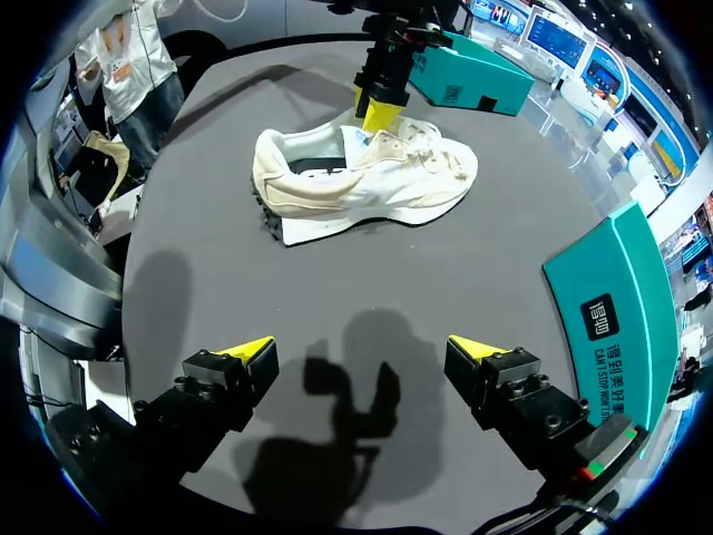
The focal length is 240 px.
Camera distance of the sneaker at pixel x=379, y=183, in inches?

8.9 inches

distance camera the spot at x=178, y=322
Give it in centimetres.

21.2 centimetres

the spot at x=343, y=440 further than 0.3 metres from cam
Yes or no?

no

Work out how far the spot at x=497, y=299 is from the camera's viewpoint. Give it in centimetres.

25.2 centimetres

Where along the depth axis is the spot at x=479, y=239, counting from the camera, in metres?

0.287 metres

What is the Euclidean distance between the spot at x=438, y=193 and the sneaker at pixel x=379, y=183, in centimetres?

8.0 centimetres

